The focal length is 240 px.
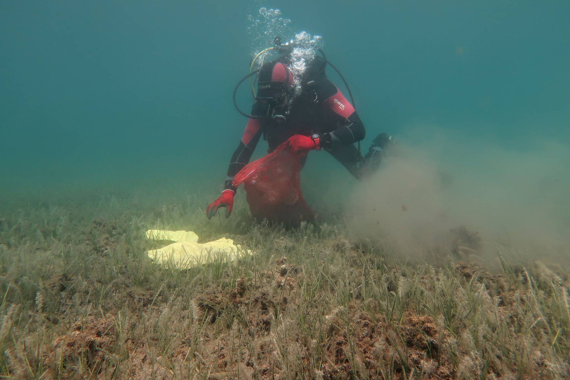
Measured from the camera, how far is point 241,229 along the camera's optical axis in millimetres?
3815

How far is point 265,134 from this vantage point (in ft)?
17.3

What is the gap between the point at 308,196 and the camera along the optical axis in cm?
669

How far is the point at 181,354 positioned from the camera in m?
1.18

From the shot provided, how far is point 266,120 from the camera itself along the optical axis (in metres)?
4.99

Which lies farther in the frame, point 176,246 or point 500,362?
point 176,246

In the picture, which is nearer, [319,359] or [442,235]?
[319,359]

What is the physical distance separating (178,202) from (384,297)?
18.8 ft

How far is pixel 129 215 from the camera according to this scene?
464 cm

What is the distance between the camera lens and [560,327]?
122 cm

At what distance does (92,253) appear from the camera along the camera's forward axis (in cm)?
260

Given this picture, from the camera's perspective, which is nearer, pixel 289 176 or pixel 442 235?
pixel 442 235

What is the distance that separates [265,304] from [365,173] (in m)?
4.62

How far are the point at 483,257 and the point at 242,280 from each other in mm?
2345

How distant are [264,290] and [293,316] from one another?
30cm

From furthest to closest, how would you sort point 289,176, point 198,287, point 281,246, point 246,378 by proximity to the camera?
1. point 289,176
2. point 281,246
3. point 198,287
4. point 246,378

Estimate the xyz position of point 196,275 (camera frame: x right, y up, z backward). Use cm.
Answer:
(-76, -73, -202)

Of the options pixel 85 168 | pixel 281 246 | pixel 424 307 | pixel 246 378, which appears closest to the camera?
pixel 246 378

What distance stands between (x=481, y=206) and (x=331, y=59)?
5666cm

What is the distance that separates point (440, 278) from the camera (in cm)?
172

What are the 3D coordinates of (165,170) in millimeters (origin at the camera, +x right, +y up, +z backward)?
(-12256, 2016, -24147)

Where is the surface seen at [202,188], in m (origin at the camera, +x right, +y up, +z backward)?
(-3.35, 0.07, -9.61)

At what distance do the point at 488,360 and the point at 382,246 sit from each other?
1688 millimetres
